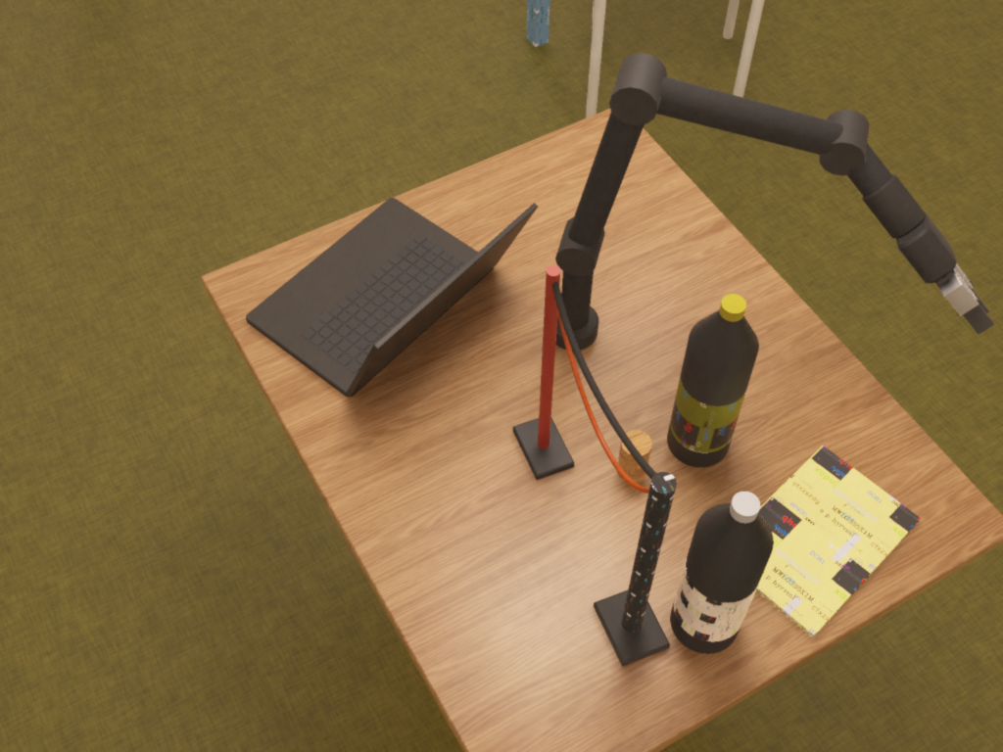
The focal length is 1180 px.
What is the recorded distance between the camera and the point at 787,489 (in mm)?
1608

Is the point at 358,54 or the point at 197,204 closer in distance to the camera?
the point at 197,204

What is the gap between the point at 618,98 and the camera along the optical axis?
52.98 inches

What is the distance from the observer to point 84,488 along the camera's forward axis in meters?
2.54

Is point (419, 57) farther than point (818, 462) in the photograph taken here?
Yes

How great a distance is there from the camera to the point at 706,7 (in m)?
3.47

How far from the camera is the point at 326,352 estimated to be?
5.694ft

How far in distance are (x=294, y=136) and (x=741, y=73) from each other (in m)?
1.19

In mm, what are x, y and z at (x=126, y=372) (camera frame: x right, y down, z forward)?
(-864, -8, 2710)

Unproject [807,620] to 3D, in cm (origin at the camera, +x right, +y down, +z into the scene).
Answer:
(39.0, 31.1, 149.8)

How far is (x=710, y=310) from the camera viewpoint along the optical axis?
1.80m

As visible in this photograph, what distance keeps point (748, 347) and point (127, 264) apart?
1914mm

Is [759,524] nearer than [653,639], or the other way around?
[759,524]

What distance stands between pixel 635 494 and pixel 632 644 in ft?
0.73

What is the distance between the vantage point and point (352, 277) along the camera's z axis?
5.966ft

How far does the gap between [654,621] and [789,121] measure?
0.64 meters

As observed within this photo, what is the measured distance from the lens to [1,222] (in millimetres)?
2976
